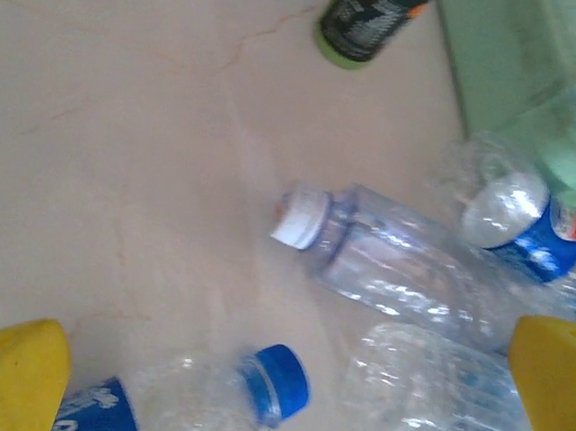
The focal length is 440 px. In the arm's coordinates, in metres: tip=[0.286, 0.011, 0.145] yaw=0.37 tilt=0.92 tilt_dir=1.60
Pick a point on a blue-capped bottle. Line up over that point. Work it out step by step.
Blue-capped bottle: at (195, 401)
Where the gripper would land: (176, 352)
Offset right in the picture ≈ 0.010 m
Offset up in the picture ≈ -0.021 m
Picture right, in the arm's axes = (cos(yaw), sin(yaw)) = (cos(0.37), sin(0.37)) = (0.932, 0.362)
Picture up, in the arm's axes = (-sin(yaw), cos(yaw)) = (-0.362, 0.932)
Move = offset right × picture right + offset up × picture up = 0.010 × (0.932, 0.362) + (-0.021) × (-0.362, 0.932) = (0.017, -0.016) m
Target = tip + move = (0.286, 0.011) + (0.017, -0.016) = (0.303, -0.005) m
Distance to move = √(0.017² + (-0.016)²) = 0.023 m
Lined up before moving (within 0.02 m)? 0.023 ≥ 0.02, so no
